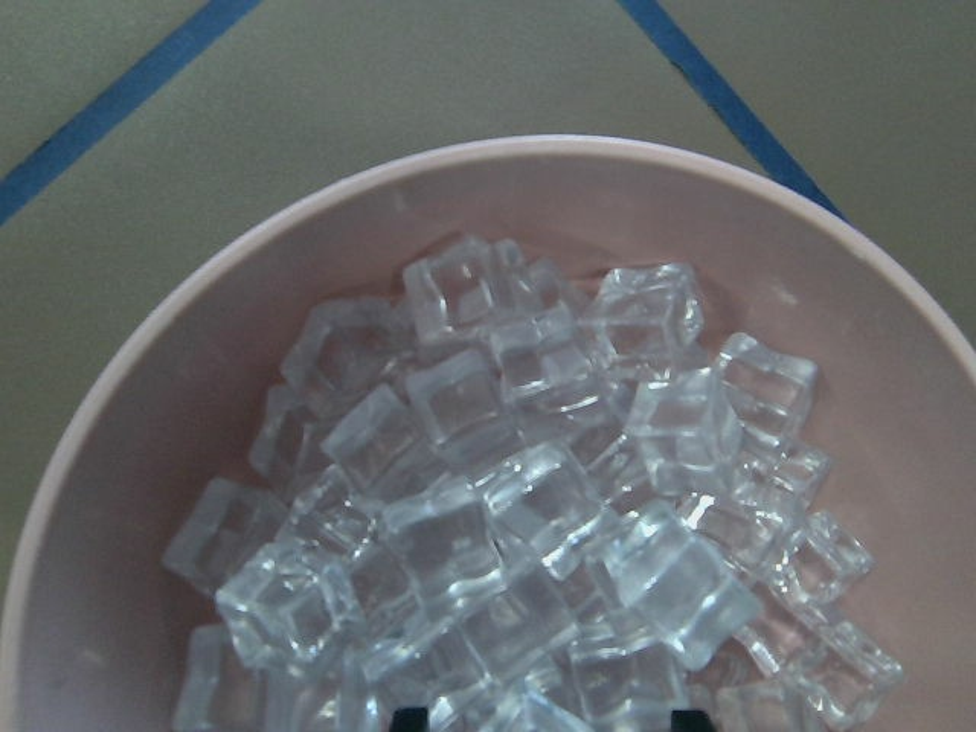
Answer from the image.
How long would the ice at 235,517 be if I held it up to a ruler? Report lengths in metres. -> Around 0.026 metres.
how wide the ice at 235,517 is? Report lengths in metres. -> Around 0.017 metres.
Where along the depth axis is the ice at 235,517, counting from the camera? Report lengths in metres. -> Around 0.175 metres.
